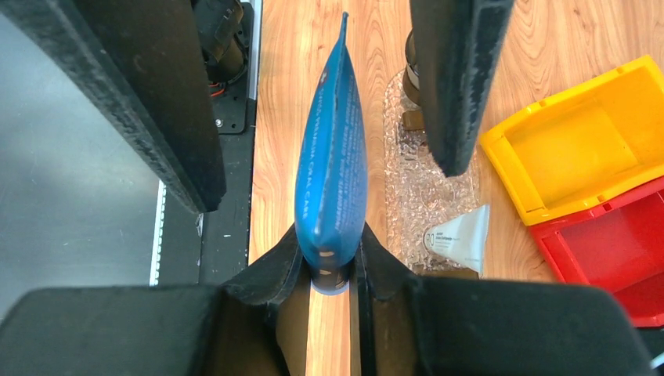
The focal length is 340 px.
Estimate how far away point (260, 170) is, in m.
0.455
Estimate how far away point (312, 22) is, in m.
0.485
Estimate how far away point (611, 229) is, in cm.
40.2
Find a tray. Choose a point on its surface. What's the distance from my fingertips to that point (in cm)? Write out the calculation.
Where the fingertips would meet: at (315, 227), depth ≈ 14.9 cm
Tray: at (575, 150), depth ≈ 42.0 cm
Forward = object depth - fingertip depth = 42.0 - 14.9 = 27.1 cm
Right of the fingertips ≈ 31.7 cm
Down from the fingertips ≈ -6.3 cm
Straight-line distance = sqrt(forward^2 + right^2 + down^2) = sqrt(27.1^2 + 31.7^2 + (-6.3)^2) = 42.2 cm
